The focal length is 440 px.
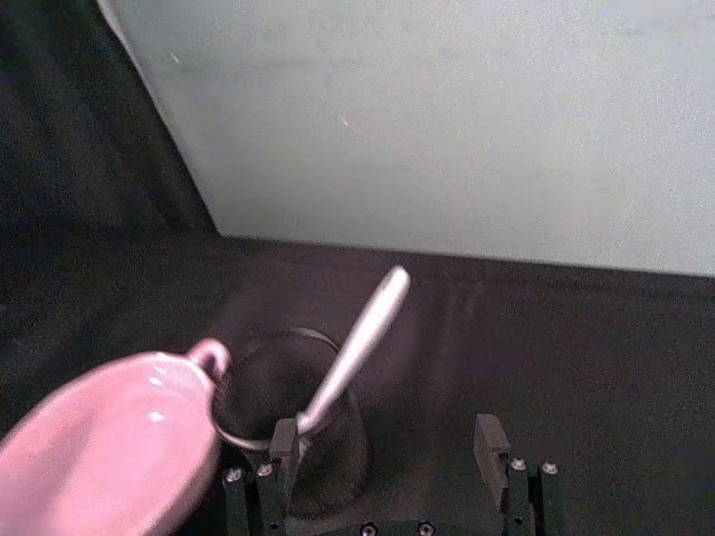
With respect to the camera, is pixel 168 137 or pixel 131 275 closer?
pixel 131 275

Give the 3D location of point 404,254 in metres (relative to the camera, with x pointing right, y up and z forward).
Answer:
(0.055, 0.017, 0.505)

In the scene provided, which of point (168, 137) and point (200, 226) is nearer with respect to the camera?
point (168, 137)

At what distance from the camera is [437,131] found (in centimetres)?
72.9

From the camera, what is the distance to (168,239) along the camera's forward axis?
2.107 feet

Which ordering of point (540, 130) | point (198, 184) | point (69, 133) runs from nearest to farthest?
point (540, 130), point (69, 133), point (198, 184)

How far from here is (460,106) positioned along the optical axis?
2.261ft

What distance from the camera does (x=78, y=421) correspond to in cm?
36.3

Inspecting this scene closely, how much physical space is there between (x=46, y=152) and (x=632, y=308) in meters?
0.981

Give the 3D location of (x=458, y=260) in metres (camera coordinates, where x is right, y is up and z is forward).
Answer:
(0.111, 0.008, 0.479)

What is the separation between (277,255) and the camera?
0.554m

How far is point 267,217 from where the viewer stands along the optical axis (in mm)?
1014

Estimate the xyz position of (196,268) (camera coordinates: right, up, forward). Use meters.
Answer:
(-0.209, 0.000, 0.570)

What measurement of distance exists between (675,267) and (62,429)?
872 millimetres

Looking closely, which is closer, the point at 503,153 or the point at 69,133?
the point at 503,153

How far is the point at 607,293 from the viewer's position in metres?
0.406

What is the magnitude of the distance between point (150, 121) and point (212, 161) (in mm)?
143

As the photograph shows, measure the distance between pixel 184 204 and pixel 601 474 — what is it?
938mm

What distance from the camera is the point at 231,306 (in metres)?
0.506

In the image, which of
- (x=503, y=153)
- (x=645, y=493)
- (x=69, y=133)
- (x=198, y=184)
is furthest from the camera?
(x=198, y=184)

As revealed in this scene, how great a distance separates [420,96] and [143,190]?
635 mm

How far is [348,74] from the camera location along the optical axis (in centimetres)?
72.2
